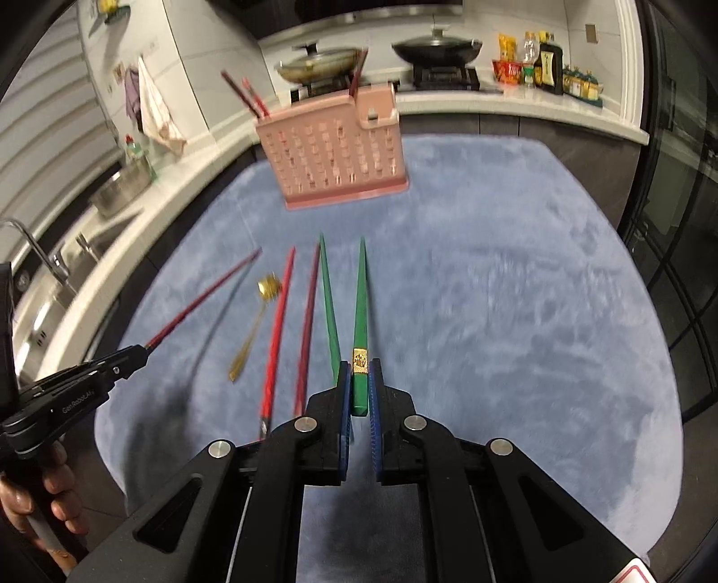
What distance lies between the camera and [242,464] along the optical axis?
0.061 metres

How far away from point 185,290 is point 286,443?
0.361m

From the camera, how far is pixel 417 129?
25.77 inches

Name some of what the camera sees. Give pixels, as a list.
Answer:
- green chopstick (359, 305)

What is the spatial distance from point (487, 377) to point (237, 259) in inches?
12.98

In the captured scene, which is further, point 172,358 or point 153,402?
point 172,358

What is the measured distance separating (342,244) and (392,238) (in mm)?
58

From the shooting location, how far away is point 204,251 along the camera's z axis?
389 millimetres

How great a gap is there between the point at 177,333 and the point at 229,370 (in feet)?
0.375

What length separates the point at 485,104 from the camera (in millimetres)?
544

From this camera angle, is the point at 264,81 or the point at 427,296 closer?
the point at 427,296

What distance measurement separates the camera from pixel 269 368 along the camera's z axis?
0.230 meters

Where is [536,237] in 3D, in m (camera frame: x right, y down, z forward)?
(0.200, -0.072, 0.265)

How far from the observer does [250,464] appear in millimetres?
61

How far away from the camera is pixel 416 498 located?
0.485ft

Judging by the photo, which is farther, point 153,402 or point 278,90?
point 278,90

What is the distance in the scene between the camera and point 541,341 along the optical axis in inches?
7.62

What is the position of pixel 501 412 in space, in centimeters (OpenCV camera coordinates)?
(10.1, 8.0, 17.0)
